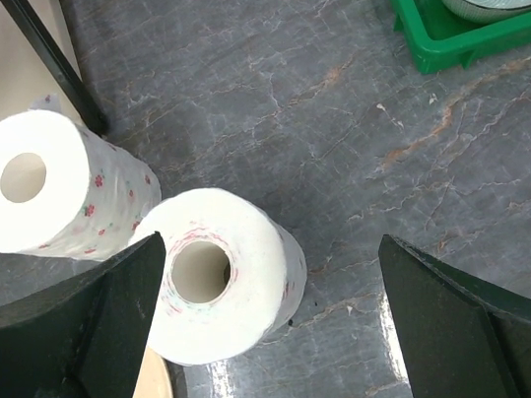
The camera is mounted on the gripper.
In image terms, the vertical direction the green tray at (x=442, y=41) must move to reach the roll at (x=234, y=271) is down.
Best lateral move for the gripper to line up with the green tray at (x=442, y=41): right.
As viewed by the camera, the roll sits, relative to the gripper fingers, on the left.
